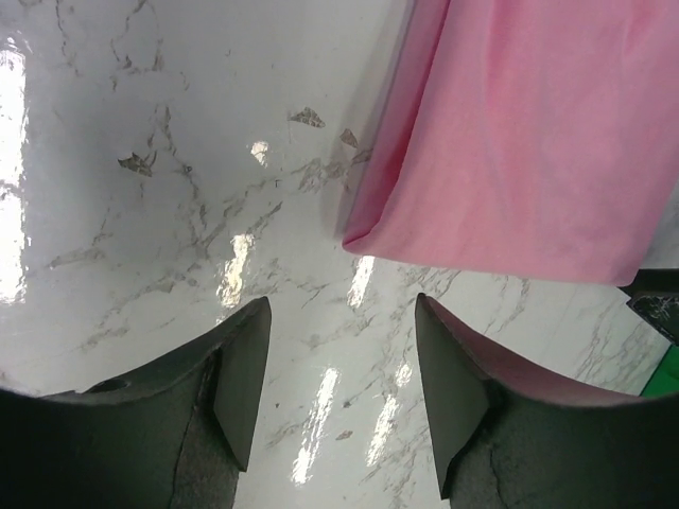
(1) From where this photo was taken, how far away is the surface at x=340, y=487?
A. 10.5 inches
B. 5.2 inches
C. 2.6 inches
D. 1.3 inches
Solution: A
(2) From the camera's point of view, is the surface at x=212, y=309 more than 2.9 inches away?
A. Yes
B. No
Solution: A
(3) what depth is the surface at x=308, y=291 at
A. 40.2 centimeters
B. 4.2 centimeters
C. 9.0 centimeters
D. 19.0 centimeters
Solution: D
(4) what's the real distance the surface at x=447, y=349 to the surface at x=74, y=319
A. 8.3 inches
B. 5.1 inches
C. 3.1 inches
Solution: B
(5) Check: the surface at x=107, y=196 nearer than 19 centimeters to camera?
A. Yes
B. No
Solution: A
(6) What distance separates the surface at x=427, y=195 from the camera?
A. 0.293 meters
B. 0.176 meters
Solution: B
